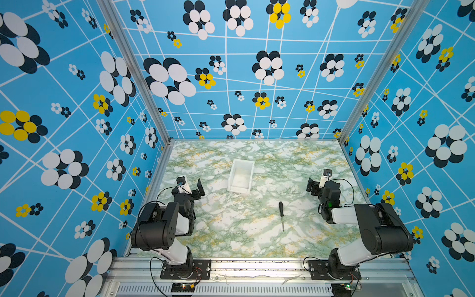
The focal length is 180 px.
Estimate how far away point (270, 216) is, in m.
0.898
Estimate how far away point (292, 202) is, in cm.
94.4
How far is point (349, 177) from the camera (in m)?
1.036
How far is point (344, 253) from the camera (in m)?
0.625
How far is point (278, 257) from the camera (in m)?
0.790
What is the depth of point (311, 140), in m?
1.222
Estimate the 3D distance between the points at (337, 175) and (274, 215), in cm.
45.4
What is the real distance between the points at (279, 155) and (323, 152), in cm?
28.5
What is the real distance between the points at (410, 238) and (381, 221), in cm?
7.4
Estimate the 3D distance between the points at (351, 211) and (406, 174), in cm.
40.7
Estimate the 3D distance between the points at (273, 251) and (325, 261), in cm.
21.7
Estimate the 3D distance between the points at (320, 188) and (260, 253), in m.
0.400
